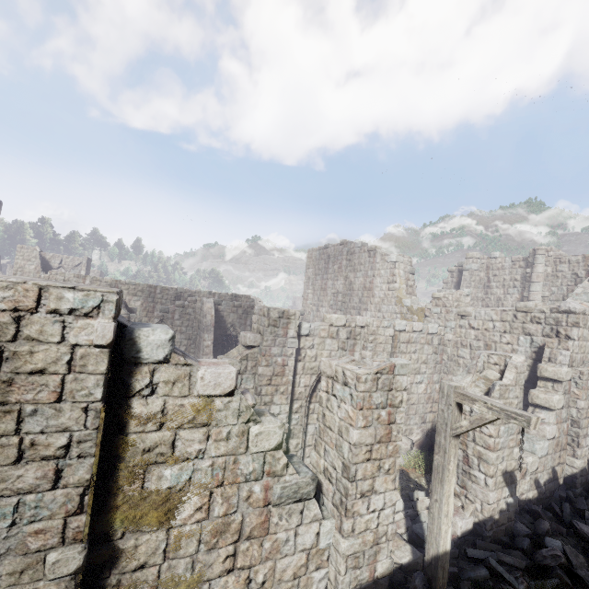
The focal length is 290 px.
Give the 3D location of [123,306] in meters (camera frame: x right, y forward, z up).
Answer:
(-11.87, 20.48, -0.86)

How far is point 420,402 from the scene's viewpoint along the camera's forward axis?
46.2 ft

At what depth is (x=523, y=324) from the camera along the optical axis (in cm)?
1222

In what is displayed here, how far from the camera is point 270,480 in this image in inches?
198

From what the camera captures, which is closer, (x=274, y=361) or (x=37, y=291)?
(x=37, y=291)

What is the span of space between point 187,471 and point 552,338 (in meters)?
13.5

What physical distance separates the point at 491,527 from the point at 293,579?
5666mm

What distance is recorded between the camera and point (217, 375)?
4.54 m

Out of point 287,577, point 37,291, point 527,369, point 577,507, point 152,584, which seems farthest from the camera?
point 527,369

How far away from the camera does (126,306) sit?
21453 mm

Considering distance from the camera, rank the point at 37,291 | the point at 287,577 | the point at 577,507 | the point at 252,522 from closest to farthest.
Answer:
the point at 37,291 < the point at 252,522 < the point at 287,577 < the point at 577,507

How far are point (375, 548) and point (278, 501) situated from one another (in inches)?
95.0

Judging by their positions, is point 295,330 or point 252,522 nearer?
point 252,522

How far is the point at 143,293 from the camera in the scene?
2466cm

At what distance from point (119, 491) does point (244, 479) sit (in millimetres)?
1797

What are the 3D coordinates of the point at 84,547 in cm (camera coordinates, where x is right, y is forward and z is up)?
(-250, 349, -300)

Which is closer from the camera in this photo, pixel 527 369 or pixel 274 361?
pixel 274 361

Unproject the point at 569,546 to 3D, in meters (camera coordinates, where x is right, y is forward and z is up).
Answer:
(7.03, 7.54, -6.44)

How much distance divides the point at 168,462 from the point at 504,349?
13.8 meters

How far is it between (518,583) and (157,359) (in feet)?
30.8

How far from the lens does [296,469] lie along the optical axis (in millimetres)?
5555

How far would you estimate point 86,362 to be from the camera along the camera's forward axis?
350cm

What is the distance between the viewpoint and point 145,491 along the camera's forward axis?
4082 millimetres
